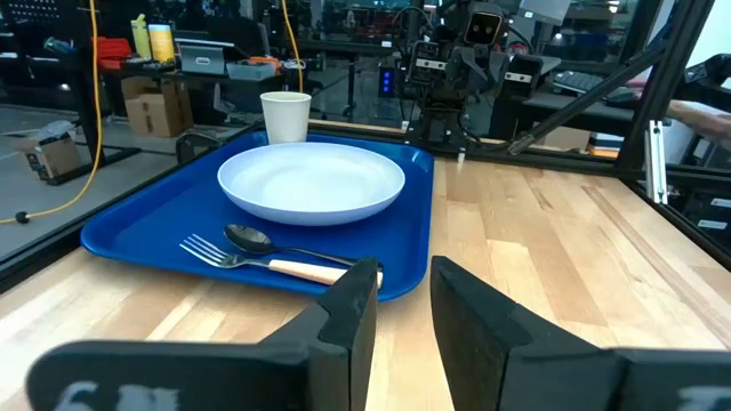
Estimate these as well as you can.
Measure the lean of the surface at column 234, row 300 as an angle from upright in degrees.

90°

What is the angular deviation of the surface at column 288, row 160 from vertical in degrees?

48°

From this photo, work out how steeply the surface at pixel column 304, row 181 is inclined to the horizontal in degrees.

2°

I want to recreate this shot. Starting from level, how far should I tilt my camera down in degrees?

28°

